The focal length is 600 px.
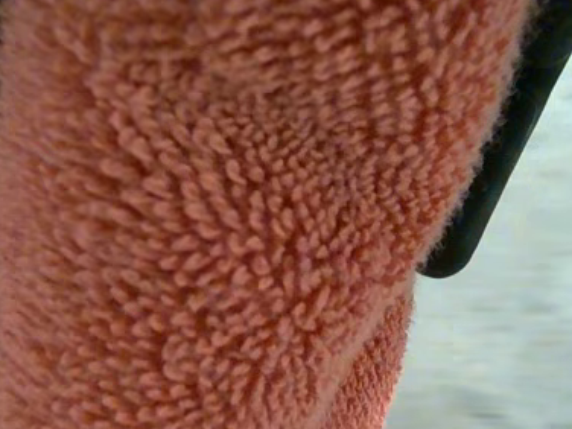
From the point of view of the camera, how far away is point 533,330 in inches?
21.95

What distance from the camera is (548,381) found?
20.99 inches

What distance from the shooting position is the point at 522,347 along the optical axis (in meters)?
0.549

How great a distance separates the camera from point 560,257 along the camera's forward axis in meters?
0.601

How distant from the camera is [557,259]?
600 millimetres

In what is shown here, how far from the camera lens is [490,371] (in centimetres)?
53.5

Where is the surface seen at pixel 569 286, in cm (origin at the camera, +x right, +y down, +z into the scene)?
(27.2, 7.0, 58.4)

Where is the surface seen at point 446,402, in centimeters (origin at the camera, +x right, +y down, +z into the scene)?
(14.0, 16.4, 51.8)

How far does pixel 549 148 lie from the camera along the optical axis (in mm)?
675

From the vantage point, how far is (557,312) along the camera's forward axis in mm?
569

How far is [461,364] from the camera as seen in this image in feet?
1.764
